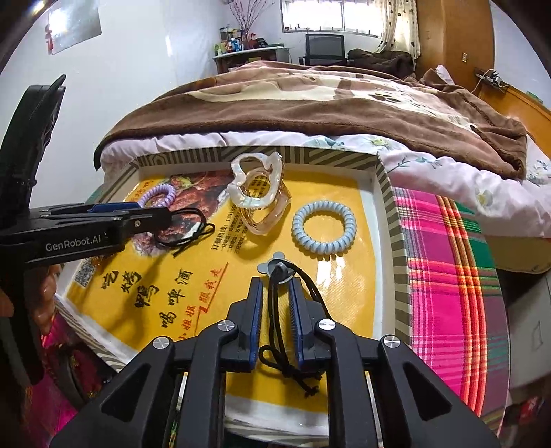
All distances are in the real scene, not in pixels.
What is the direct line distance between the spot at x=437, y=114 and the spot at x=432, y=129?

about 274 mm

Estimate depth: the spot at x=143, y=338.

about 121 mm

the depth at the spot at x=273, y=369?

about 107 mm

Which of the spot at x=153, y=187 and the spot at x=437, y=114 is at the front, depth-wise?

the spot at x=153, y=187

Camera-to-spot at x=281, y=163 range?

about 164 mm

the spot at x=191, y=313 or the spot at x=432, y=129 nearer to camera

the spot at x=191, y=313

